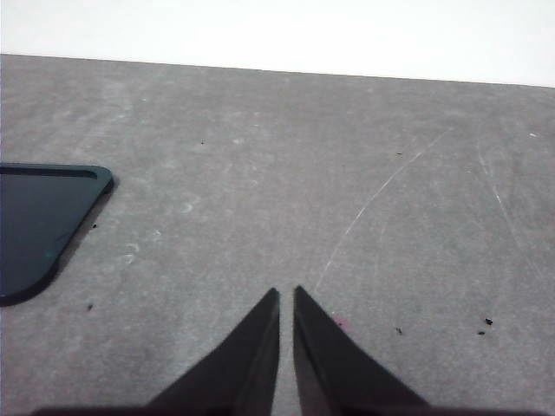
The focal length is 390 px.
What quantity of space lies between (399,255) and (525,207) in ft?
0.526

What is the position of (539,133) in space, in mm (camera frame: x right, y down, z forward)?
(342, -99, 526)

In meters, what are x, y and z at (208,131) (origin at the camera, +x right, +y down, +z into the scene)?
(-0.091, -0.091, 0.468)

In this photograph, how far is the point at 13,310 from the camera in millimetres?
243

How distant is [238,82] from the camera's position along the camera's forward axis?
0.620 metres

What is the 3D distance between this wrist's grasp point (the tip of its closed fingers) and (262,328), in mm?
30

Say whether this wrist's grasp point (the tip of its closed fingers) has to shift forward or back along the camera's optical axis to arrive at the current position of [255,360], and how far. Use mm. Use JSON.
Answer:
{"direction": "back", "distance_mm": 43}

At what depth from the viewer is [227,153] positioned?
0.426 m

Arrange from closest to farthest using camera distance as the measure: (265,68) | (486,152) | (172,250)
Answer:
(172,250)
(486,152)
(265,68)

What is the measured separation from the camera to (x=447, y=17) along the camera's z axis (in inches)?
24.31

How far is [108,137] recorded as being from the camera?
440mm

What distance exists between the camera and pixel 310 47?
0.649m

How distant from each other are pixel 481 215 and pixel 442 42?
1.312 feet

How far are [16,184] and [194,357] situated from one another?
0.814 ft

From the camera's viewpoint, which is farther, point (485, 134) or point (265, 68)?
point (265, 68)

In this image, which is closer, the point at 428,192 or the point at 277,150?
the point at 428,192

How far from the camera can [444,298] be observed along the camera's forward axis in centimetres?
27.4

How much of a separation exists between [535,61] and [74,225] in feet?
2.378

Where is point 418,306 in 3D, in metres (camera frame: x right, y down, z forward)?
(0.091, 0.068, 0.267)

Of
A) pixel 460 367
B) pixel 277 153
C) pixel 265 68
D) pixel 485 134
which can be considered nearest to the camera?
pixel 460 367

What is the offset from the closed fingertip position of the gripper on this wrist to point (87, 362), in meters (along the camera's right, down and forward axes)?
(-0.111, 0.057, 0.095)

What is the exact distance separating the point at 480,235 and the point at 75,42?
0.674 meters

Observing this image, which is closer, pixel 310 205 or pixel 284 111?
pixel 310 205

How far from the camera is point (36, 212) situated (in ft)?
1.040

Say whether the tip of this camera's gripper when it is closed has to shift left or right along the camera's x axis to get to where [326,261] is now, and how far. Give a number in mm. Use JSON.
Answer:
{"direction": "right", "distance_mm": 31}

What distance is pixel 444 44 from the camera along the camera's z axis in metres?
0.642
